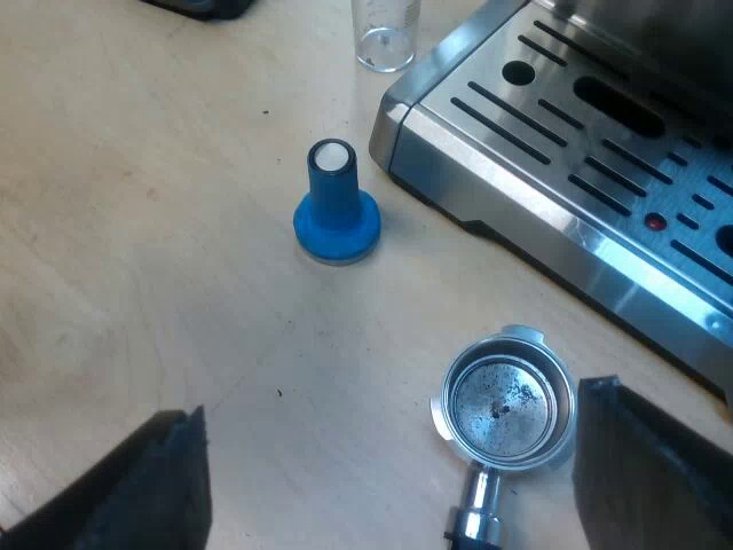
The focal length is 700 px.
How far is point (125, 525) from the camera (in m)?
0.08
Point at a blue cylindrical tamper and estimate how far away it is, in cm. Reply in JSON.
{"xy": [335, 212], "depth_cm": 38.2}
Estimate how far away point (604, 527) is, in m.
0.10
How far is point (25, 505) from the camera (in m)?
0.34
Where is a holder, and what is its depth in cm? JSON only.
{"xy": [507, 401], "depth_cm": 32.3}
